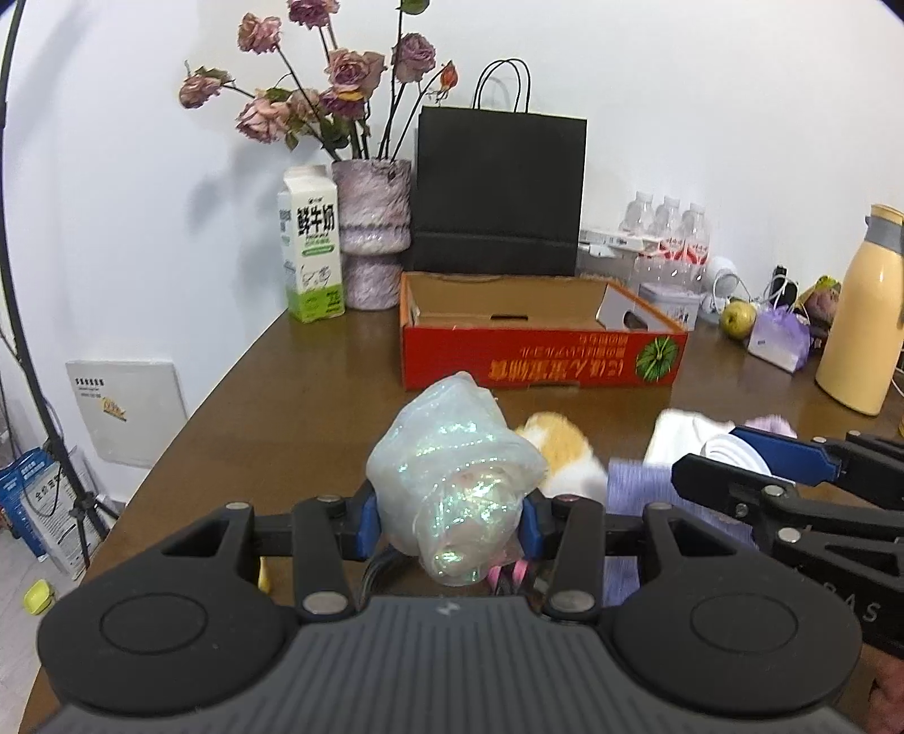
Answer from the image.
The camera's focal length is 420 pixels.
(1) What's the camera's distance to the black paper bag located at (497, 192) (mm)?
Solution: 590 mm
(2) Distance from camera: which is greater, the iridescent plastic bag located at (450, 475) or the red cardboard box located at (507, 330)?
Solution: the red cardboard box
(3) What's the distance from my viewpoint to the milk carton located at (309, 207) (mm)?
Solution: 544 mm
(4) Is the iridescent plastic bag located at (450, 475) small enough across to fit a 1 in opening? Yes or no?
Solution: no
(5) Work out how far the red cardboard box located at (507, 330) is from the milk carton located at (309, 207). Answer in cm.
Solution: 34.8 cm
